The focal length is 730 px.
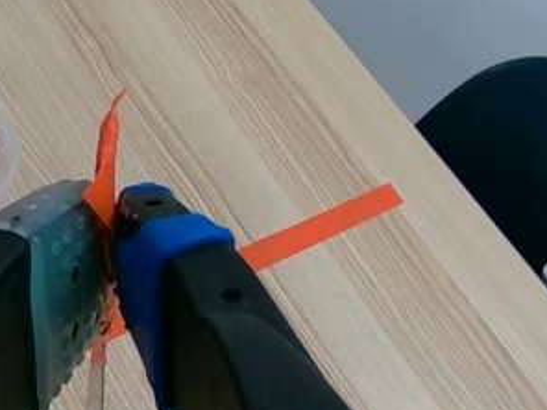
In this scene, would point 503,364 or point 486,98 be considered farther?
point 486,98

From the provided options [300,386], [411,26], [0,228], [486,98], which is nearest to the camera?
[300,386]

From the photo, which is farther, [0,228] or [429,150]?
[429,150]

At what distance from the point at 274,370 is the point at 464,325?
49.7 centimetres

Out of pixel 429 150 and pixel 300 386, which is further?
pixel 429 150

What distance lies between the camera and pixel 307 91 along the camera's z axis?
0.614 metres

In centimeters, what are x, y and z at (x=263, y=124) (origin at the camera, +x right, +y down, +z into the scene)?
(-0.9, -6.4, 57.8)

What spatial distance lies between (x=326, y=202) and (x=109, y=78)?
19.1 centimetres

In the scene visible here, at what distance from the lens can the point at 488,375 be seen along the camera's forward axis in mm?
532

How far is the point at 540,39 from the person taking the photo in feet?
3.815

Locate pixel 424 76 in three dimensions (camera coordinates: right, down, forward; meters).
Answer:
(0.246, -0.213, 1.235)

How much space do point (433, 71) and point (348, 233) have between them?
74.1 centimetres

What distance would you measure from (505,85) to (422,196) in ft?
0.434

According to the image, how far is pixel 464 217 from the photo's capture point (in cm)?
60.4

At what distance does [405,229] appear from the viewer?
574mm

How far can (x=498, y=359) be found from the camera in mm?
543

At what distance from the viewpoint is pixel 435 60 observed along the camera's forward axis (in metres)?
1.203

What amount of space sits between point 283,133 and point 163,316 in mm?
481

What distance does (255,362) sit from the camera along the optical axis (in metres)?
0.077

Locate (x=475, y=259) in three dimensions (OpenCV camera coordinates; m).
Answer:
(0.155, 0.042, 0.584)

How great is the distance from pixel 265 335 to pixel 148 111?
0.480 m

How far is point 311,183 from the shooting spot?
0.564m

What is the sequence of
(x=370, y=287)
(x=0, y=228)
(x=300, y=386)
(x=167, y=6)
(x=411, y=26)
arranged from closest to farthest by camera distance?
(x=300, y=386) < (x=0, y=228) < (x=370, y=287) < (x=167, y=6) < (x=411, y=26)
